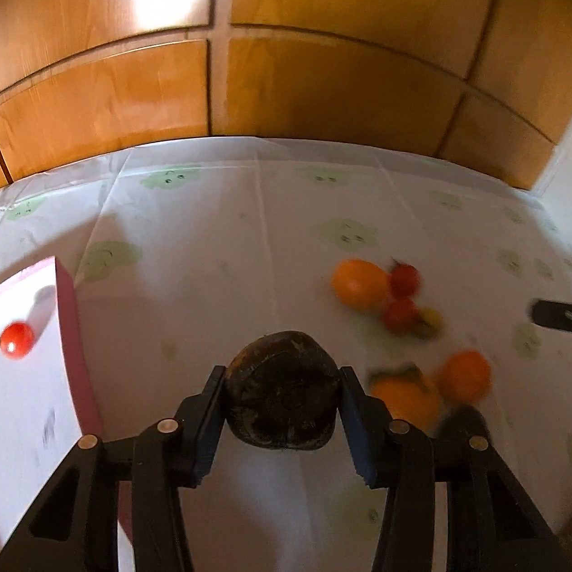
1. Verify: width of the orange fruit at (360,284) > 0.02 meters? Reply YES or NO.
YES
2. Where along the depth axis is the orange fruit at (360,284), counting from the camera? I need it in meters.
0.184
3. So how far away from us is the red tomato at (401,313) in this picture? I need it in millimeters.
183
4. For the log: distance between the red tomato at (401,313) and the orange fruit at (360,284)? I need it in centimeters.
3.6
